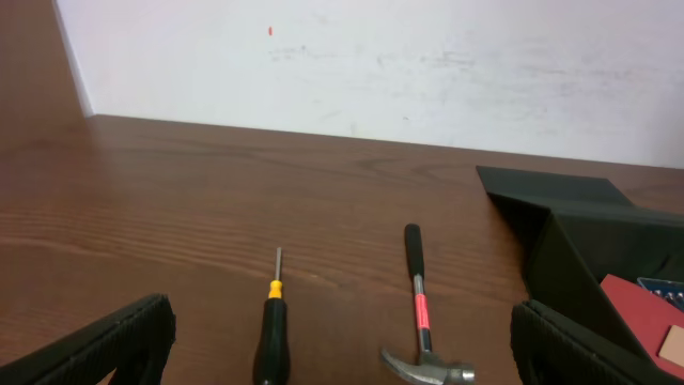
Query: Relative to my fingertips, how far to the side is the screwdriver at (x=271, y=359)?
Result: left 50 millimetres
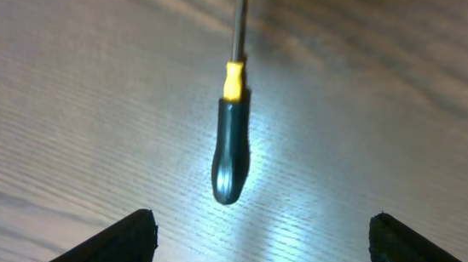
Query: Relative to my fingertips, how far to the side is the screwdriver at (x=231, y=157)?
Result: left 22 millimetres
